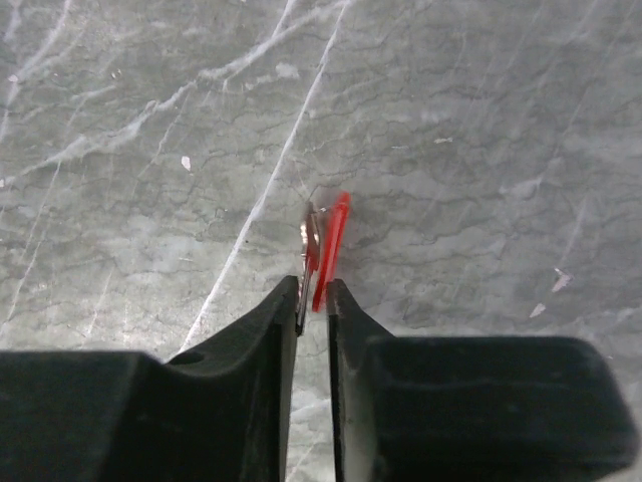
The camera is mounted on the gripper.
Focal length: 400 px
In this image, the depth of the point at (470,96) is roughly 153 millimeters.
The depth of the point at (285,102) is 155 millimeters.
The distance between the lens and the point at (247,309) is 172 millimeters.
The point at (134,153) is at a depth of 160 millimeters.
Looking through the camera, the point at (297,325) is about 155 millimeters away.
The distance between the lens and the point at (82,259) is 169 millimeters.
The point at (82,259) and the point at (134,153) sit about 52 millimeters from each other.
